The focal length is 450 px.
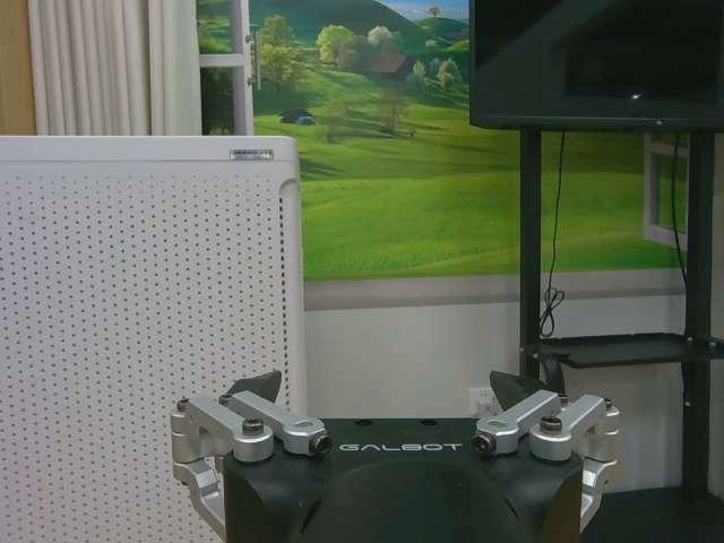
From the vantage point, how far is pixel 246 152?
735 mm

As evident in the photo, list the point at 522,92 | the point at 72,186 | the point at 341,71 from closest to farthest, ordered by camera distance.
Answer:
1. the point at 72,186
2. the point at 522,92
3. the point at 341,71

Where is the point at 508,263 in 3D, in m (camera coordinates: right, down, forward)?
(0.433, -0.043, 1.331)

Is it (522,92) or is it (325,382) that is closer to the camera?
(522,92)

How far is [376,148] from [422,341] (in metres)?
0.574

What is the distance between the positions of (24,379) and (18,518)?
0.236m

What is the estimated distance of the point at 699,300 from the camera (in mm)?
1275

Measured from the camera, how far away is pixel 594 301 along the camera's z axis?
1.364 m

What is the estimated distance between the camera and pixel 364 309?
4.272 ft

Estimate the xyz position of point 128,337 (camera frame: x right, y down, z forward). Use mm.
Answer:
(-388, 100, 733)

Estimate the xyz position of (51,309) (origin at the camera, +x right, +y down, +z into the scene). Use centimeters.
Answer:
(-50.7, 5.2, 71.9)

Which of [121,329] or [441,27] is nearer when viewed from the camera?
[121,329]

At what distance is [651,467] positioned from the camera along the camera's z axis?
142.3 centimetres

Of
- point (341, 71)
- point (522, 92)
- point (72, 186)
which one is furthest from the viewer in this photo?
point (341, 71)

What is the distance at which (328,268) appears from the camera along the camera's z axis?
1.283m

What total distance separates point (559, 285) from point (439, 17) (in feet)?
2.819

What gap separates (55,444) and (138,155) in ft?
1.629

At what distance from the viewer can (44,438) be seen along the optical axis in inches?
28.84

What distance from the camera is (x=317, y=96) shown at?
124.6 centimetres

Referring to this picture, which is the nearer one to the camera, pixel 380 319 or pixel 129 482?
pixel 129 482

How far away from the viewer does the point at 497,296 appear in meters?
1.335

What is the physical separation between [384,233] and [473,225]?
0.266 metres

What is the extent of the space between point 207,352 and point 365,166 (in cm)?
73.5
